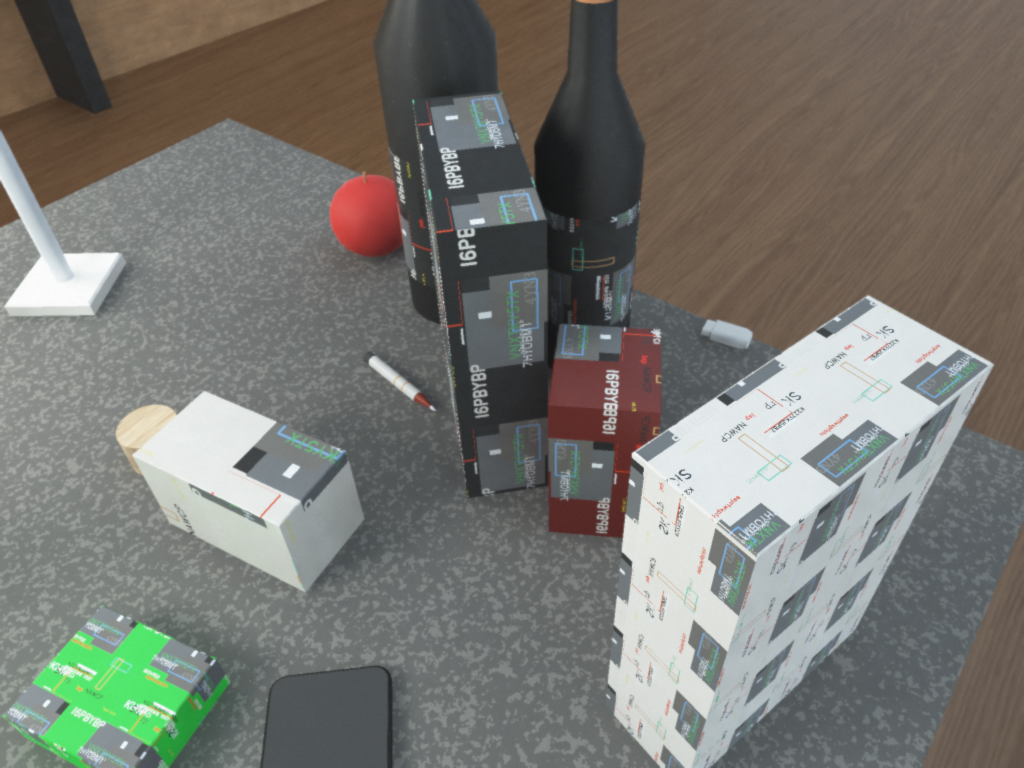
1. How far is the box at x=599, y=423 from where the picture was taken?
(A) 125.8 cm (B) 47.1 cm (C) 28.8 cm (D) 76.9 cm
(B) 47.1 cm
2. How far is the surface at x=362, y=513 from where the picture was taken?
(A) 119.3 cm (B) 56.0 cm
(B) 56.0 cm
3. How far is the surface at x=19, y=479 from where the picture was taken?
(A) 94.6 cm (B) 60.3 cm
(B) 60.3 cm
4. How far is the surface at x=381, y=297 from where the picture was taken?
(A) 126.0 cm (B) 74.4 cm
(B) 74.4 cm
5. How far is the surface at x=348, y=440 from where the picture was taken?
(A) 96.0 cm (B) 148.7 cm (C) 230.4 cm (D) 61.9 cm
(D) 61.9 cm
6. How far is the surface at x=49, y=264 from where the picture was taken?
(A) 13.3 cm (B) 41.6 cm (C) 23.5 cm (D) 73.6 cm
(D) 73.6 cm
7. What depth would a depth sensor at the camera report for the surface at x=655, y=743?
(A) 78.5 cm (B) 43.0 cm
(B) 43.0 cm
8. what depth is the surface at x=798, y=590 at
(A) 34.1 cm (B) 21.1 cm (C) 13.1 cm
(A) 34.1 cm
